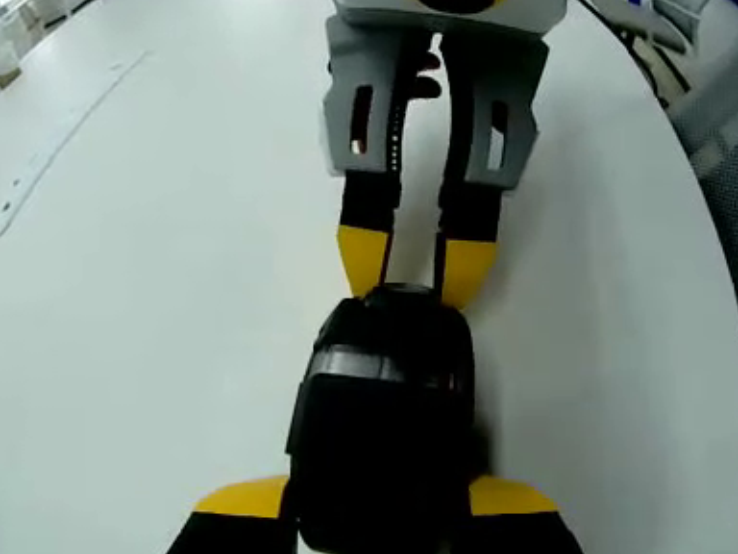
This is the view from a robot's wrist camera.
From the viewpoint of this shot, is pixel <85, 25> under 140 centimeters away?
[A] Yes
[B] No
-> [A]
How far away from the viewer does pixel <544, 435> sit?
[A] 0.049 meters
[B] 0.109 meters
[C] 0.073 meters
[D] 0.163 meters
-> [D]
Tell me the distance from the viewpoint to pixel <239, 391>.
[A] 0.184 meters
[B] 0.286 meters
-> [A]
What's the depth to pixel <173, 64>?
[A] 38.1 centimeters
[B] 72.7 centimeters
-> [A]
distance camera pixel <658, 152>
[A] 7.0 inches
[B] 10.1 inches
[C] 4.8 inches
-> [B]
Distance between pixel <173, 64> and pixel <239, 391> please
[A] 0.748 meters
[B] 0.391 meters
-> [B]
